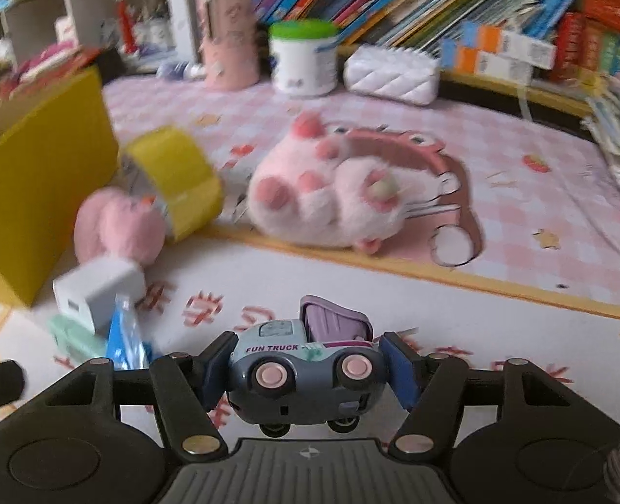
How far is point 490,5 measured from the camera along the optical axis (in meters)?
0.411

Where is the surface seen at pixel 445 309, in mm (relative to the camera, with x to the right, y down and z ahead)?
(88, 37, 220)

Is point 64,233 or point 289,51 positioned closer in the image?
point 64,233

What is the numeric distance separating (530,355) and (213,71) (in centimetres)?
52.2

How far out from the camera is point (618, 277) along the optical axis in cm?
22.9

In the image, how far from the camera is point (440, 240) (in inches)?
10.41

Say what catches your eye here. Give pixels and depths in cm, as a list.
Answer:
- blue packet [125,343]: 15.9 cm
- toy truck [305,370]: 11.2 cm

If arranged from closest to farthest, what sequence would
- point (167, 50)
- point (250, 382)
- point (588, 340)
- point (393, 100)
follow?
point (250, 382) → point (588, 340) → point (393, 100) → point (167, 50)

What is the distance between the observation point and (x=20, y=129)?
199mm

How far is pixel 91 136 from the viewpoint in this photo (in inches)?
11.67

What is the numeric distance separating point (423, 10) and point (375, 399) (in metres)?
0.574

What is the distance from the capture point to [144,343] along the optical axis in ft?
0.533

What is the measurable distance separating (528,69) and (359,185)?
42.4 cm

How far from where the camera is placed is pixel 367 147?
1.193 feet

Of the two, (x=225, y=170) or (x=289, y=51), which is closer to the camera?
(x=225, y=170)

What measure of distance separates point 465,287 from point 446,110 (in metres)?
0.306

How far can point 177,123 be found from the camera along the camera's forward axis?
426 mm

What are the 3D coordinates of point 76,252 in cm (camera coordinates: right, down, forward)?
(-17.4, 0.0, 23.1)
